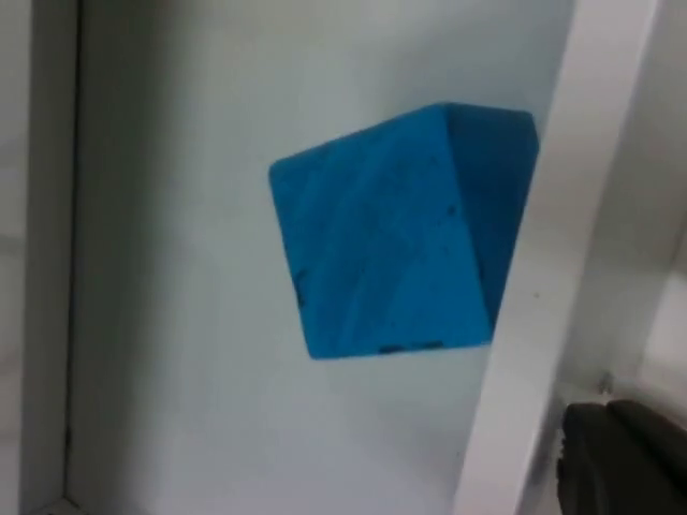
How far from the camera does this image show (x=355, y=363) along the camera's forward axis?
0.225m

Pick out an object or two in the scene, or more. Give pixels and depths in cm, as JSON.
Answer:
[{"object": "blue block", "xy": [397, 236], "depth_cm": 14.2}]

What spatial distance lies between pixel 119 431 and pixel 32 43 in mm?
189

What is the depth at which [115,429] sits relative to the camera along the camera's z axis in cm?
30.8

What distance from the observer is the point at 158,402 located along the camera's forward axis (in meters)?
0.287

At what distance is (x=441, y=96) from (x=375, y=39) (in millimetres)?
29

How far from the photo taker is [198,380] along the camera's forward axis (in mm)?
269

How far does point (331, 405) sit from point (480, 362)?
6.4cm

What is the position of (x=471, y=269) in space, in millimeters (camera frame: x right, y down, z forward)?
(25, 0, 133)

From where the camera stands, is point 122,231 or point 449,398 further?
point 122,231

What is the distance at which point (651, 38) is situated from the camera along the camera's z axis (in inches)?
3.73

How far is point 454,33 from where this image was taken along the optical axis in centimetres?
19.0

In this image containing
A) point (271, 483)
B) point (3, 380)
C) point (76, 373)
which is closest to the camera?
point (3, 380)

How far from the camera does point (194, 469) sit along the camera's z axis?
279mm

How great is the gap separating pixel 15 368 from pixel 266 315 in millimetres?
84

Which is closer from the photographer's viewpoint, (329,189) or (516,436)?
(516,436)

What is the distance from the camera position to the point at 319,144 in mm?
221

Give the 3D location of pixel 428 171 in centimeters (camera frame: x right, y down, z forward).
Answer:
(1.7, -2.0, 13.6)
